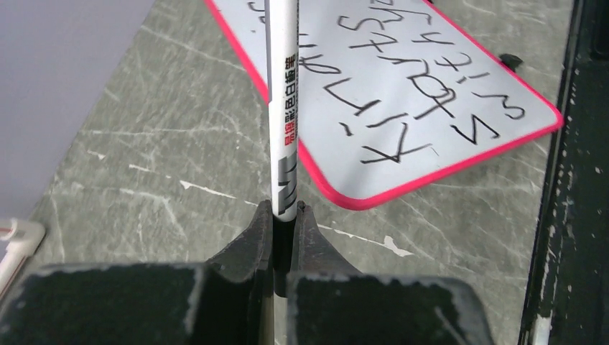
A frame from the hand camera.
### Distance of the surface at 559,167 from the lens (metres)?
Looks like 0.308 metres.

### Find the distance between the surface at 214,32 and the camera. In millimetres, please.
Its depth is about 546 millimetres.

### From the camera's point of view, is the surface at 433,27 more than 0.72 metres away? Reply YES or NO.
NO

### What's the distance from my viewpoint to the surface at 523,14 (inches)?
It's roughly 14.9 inches from the lens.

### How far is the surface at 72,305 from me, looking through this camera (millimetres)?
Roughly 32 millimetres.

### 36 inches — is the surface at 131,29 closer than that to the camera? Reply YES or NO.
YES

